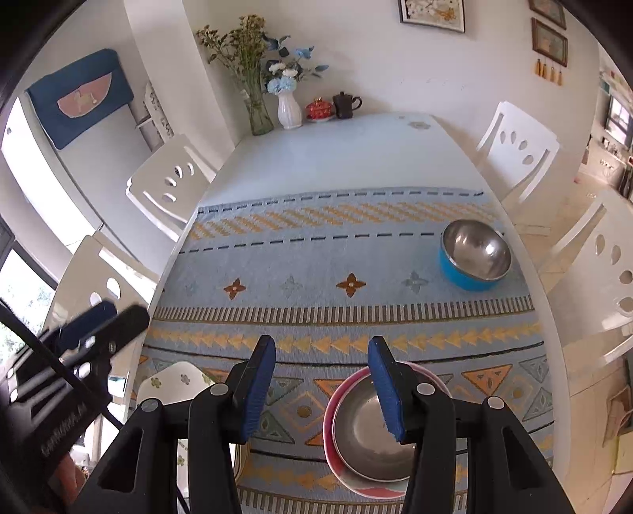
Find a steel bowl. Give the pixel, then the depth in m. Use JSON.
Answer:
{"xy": [367, 435], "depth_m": 0.212}

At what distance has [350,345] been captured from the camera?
0.320m

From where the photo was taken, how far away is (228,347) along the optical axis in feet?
1.134

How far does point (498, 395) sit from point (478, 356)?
6.6cm

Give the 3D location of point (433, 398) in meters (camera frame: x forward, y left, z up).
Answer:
(0.070, -0.039, -0.041)

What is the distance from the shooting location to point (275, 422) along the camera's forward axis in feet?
0.902

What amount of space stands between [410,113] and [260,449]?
3.735ft

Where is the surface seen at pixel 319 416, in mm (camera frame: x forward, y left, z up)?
(272, 0, -170)

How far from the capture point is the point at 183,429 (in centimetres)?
6.3

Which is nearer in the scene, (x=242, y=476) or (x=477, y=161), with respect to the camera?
(x=242, y=476)

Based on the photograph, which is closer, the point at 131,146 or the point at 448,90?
the point at 448,90

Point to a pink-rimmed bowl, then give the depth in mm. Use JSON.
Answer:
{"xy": [330, 414], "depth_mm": 212}

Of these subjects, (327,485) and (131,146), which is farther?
(131,146)

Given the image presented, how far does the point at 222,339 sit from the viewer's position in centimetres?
35.5

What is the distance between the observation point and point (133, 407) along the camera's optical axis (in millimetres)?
297

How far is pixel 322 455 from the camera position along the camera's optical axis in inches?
9.54

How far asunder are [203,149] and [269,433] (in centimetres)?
96.6

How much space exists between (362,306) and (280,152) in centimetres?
58.3

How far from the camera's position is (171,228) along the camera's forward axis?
0.627 metres
